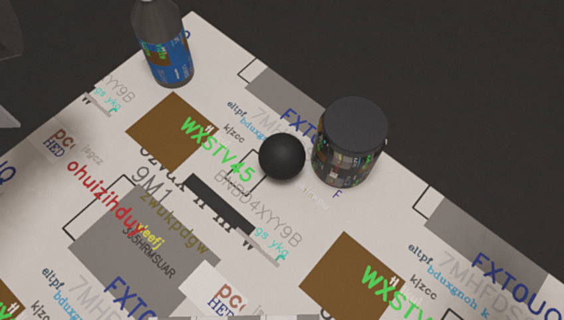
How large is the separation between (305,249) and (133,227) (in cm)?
23.4

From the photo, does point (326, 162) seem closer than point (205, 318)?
No

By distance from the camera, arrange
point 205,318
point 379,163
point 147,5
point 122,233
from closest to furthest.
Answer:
point 205,318
point 147,5
point 122,233
point 379,163

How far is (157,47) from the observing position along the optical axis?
56.5cm

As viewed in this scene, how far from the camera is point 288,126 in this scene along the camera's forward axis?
633 millimetres

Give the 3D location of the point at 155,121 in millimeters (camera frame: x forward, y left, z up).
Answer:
(628, 191, 58)

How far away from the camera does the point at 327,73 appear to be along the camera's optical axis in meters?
1.645

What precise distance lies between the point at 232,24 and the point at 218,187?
1304 millimetres

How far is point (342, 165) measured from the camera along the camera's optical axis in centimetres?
51.8

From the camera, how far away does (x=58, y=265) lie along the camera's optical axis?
0.534 meters

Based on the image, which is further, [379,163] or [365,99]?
[379,163]

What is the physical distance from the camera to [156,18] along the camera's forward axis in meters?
0.532

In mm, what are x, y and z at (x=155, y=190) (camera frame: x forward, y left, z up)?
(582, 178, -43)

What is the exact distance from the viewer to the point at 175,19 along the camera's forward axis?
550 millimetres

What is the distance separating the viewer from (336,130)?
50.2cm

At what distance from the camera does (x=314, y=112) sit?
64.5 centimetres

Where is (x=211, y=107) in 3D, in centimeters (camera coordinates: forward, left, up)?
(64.2, 11.0, 8.1)

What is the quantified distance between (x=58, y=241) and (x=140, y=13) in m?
0.316

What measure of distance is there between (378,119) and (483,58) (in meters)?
1.438

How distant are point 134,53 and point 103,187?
3.994ft

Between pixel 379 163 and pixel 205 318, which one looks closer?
pixel 205 318

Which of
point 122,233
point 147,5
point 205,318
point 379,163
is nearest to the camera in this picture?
point 205,318

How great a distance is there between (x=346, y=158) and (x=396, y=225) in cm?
14.0
